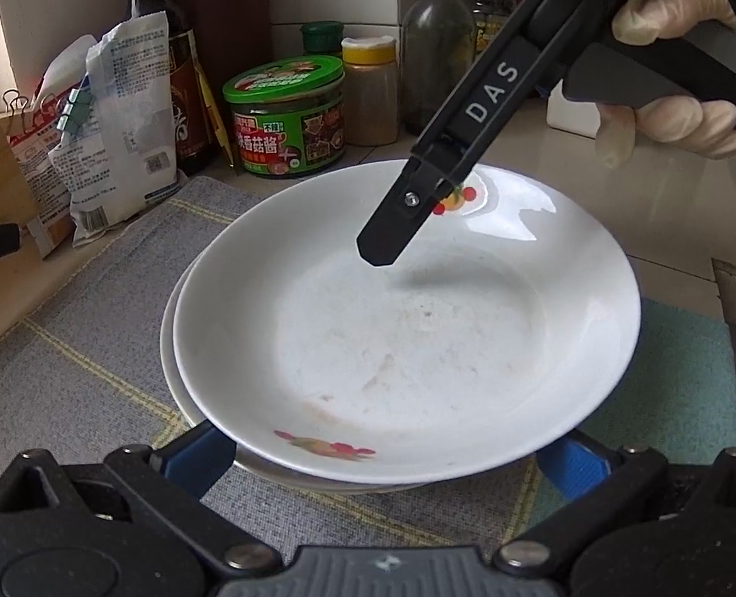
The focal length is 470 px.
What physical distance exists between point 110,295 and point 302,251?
14.5 centimetres

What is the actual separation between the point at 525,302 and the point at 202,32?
0.357m

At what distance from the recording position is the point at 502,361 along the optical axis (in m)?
0.172

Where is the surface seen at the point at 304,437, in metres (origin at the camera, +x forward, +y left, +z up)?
(0.145, 0.020, -0.044)

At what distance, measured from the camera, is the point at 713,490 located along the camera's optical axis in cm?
6.5

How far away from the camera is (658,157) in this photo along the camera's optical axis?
16.07 inches

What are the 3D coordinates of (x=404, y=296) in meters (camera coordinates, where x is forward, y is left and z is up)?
(0.205, -0.016, 0.001)

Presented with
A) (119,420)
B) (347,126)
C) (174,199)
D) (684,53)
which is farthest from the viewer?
(347,126)

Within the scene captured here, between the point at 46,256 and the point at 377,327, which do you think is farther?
the point at 46,256

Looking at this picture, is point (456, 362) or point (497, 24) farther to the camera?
point (497, 24)

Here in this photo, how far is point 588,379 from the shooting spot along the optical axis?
13.2cm

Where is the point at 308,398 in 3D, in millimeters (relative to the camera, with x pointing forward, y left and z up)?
(171, 22, -37)

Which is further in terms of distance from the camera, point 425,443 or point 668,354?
point 668,354

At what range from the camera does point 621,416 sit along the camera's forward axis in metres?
0.193

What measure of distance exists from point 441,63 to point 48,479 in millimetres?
411

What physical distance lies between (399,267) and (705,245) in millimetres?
260

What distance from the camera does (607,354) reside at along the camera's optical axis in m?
0.134

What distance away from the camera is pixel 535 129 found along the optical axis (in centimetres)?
44.5

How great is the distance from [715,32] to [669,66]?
0.099 feet

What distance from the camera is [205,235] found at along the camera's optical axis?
31.6 cm

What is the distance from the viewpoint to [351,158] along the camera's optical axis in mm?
394

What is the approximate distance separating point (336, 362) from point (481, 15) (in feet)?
1.329

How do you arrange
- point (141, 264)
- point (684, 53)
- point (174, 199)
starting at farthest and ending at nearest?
1. point (174, 199)
2. point (141, 264)
3. point (684, 53)
